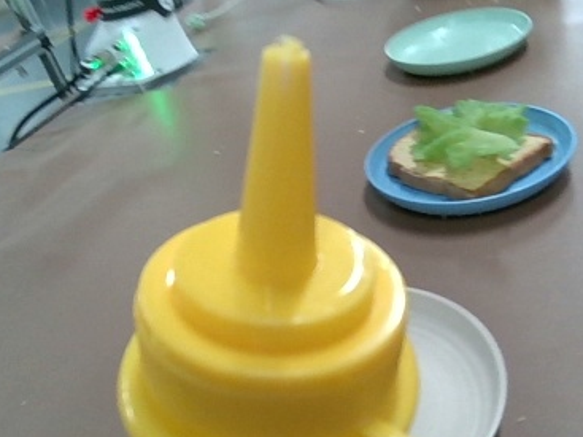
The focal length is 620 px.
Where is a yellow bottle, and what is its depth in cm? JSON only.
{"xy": [269, 353], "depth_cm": 8.1}
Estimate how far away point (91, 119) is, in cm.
103.0
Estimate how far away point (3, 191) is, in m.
0.868
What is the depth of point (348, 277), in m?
0.088
